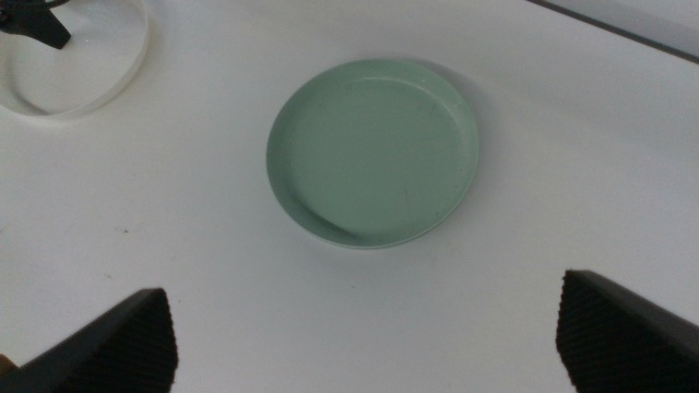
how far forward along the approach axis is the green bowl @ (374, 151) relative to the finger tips 32.8 cm
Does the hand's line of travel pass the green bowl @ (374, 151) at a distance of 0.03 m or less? no
